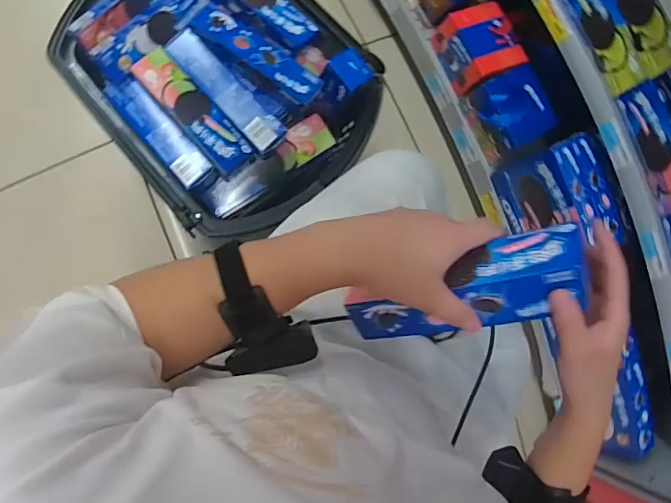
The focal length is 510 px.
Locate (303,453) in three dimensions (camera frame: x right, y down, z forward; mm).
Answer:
(-12, 98, 237)

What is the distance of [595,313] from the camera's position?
36.9cm

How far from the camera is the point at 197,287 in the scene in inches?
15.05

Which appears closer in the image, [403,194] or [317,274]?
[317,274]

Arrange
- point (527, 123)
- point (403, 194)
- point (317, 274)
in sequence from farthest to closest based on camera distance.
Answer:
point (527, 123) → point (403, 194) → point (317, 274)

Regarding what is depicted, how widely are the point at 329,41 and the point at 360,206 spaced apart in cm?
30.5

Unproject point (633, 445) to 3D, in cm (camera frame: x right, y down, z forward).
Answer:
(65.0, 40.9, 89.0)

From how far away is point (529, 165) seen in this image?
958 millimetres

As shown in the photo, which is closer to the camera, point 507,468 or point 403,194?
point 507,468

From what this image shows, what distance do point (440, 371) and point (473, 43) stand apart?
68.0 centimetres

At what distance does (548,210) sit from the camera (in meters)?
0.93

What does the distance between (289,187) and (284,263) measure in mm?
404

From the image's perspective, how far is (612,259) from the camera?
14.18 inches

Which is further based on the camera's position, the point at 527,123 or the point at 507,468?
the point at 527,123

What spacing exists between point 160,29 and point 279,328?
523 mm

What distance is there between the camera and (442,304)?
1.310ft

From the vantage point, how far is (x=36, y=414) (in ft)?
0.58

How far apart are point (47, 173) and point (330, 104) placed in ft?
2.52

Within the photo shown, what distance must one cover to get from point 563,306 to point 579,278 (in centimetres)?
2.7

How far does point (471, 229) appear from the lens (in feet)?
1.33

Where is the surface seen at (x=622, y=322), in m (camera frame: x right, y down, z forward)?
(0.240, 0.062, 0.372)

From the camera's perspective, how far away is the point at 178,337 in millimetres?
363

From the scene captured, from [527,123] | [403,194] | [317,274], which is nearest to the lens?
[317,274]
